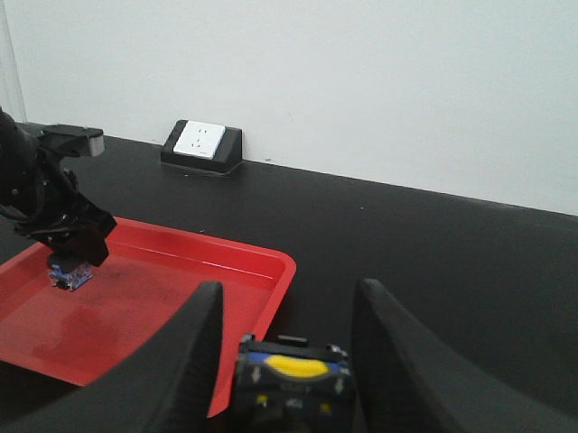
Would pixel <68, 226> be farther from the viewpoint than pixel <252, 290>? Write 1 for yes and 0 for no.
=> 0
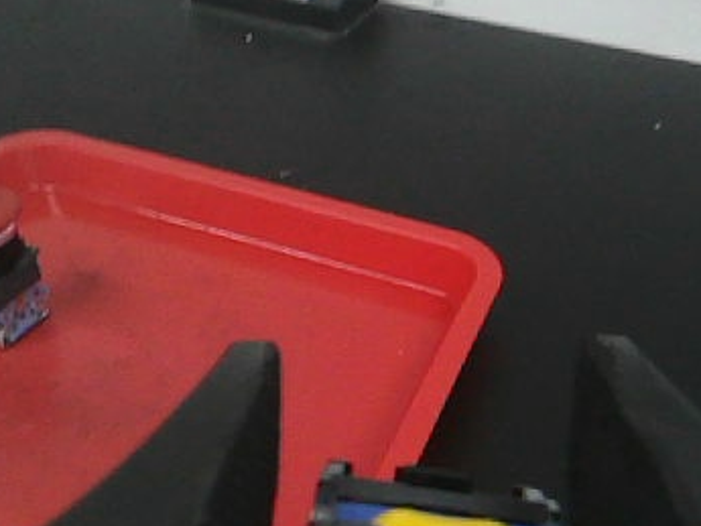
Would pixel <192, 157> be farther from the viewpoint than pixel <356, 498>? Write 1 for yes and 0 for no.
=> 1
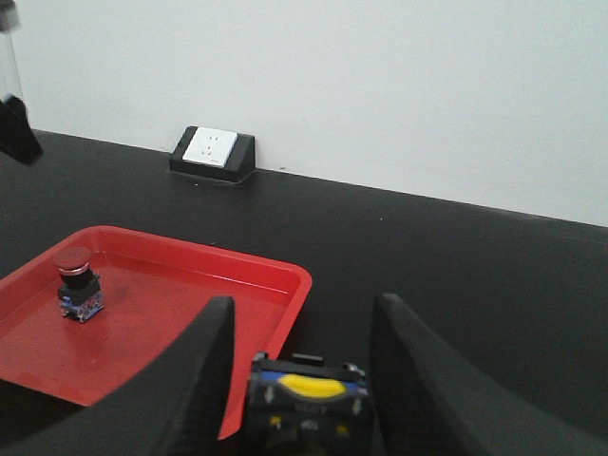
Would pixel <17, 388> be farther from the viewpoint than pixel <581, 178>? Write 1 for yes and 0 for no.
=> 0
